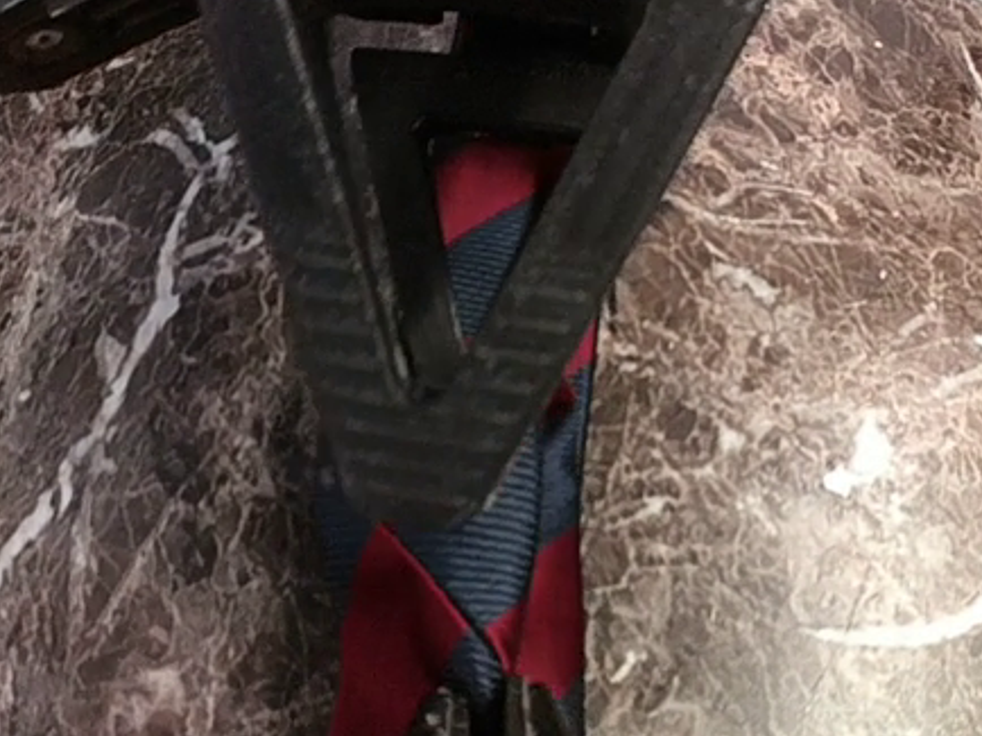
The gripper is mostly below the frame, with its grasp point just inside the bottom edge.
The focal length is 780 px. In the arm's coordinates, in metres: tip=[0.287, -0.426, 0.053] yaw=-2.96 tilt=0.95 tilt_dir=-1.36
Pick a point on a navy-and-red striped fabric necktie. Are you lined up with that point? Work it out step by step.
Navy-and-red striped fabric necktie: pixel (460, 608)
Going straight down, the gripper lands at: (497, 717)
Offset right in the picture ≈ -0.003 m
Offset up in the picture ≈ 0.015 m
Picture right, in the arm's axes = (cos(yaw), sin(yaw)) = (cos(-2.96), sin(-2.96)) = (-0.984, -0.181)
Picture up, in the arm's axes = (-sin(yaw), cos(yaw)) = (0.181, -0.984)
Move = offset right · picture right + offset up · picture up = -0.003 · (-0.984, -0.181) + 0.015 · (0.181, -0.984) = (0.006, -0.014) m
Target = tip + move = (0.287, -0.426) + (0.006, -0.014) = (0.293, -0.440) m
Length of the move = √(0.006² + (-0.014)²) = 0.015 m
Lined up (within 0.02 m)? 0.015 < 0.02, so yes
